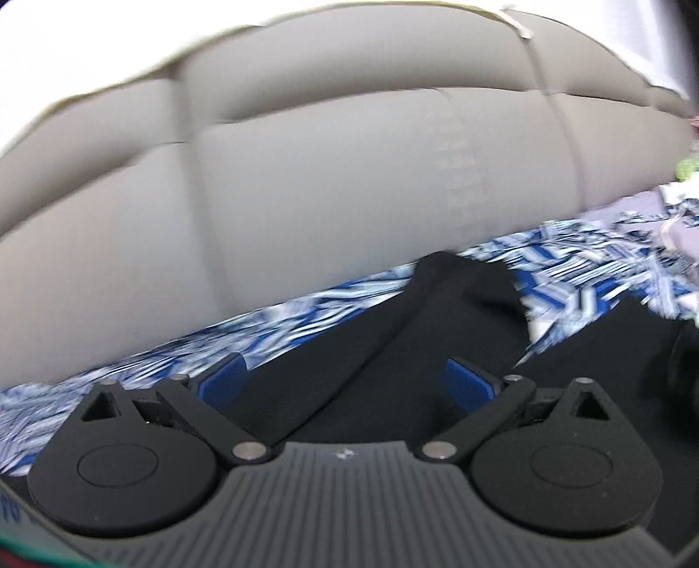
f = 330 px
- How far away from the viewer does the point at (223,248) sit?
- 338 millimeters
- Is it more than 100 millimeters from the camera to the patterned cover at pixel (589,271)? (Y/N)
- Y
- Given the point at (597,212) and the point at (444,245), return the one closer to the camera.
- the point at (444,245)
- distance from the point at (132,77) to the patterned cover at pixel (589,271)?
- 623 millimeters
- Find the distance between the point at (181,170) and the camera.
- 333 millimeters
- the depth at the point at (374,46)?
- 347 millimeters
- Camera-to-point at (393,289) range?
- 356 millimeters
